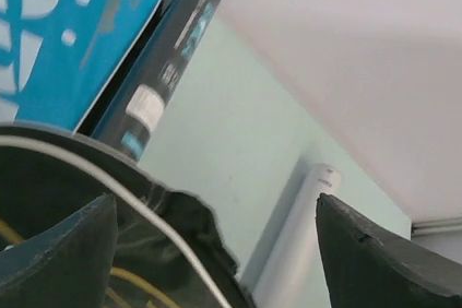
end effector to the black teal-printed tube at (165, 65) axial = 36 centimeters
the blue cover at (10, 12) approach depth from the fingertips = 33 centimeters
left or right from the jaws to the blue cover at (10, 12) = left
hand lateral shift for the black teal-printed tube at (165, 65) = 7 centimeters to the left
